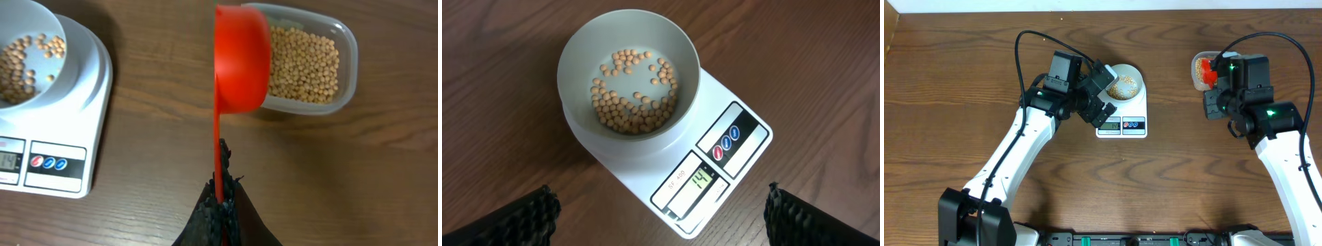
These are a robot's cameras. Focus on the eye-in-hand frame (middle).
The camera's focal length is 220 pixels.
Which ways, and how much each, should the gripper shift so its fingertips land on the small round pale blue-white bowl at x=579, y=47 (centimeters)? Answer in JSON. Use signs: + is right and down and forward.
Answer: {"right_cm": -7.5, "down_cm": -4.5, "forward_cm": 13.9}
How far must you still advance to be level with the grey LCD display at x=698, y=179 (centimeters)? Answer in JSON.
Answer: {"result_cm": 11.1}
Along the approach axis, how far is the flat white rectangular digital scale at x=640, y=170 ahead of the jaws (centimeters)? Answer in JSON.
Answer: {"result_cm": 11.2}
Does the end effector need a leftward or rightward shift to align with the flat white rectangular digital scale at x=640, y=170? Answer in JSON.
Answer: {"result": "left"}
